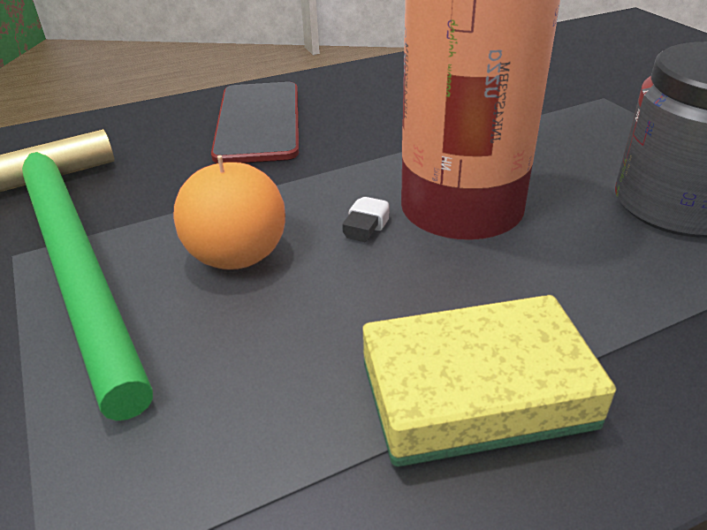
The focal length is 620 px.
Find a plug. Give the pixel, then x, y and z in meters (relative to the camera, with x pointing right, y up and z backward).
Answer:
(365, 218), at (0.008, 0.031, -0.417)

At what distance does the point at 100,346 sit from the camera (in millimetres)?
312

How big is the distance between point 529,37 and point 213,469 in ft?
0.899

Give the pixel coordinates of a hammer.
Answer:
(81, 268)

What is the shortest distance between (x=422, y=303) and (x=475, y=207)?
0.254ft

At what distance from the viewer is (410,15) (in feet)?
1.165

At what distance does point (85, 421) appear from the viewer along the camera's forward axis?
308mm

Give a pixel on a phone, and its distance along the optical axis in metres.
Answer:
[257,124], 0.547 metres

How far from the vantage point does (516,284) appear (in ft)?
1.242

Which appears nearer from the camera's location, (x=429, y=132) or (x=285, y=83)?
(x=429, y=132)

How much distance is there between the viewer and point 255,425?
0.303 meters

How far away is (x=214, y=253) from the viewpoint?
1.202ft

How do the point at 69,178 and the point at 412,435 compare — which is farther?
the point at 69,178

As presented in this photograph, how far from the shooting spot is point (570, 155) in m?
0.500

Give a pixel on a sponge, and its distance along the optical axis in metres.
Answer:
[482,379], 0.283 metres

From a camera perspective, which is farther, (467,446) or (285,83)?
(285,83)

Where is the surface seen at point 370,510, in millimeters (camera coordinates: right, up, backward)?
(7, -105, -268)

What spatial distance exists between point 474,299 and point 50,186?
300 millimetres

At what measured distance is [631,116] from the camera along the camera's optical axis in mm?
552

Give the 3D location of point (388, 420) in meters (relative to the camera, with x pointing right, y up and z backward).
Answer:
(0.015, -0.068, -0.273)

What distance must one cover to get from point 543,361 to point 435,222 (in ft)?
0.488
